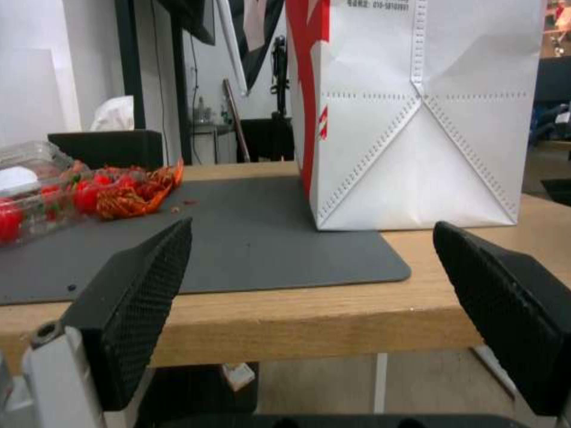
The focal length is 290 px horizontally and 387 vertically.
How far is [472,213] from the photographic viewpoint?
0.273 meters

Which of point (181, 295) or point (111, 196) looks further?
point (111, 196)

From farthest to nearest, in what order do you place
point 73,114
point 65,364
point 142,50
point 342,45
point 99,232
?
point 142,50 → point 73,114 → point 99,232 → point 342,45 → point 65,364

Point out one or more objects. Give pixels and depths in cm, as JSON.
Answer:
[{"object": "takeout bag", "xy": [418, 118], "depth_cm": 26.3}]

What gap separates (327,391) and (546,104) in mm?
1179

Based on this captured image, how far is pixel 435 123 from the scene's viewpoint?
0.264 m

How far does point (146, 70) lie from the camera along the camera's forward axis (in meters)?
1.025

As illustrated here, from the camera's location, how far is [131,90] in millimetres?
900

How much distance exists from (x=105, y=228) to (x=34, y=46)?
69.3cm

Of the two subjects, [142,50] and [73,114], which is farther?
[142,50]

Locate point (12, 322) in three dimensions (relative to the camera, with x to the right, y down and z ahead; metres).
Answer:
(-0.159, 0.047, 0.168)

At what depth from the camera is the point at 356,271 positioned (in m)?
0.200

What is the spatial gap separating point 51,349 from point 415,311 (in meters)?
0.154

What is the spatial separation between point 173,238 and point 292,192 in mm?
341

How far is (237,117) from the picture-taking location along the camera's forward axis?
2589 mm

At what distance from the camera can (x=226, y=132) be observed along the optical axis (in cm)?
219.4

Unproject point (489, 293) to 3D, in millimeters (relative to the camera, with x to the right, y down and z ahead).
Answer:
(62, 18, 88)

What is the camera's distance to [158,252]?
0.308 feet
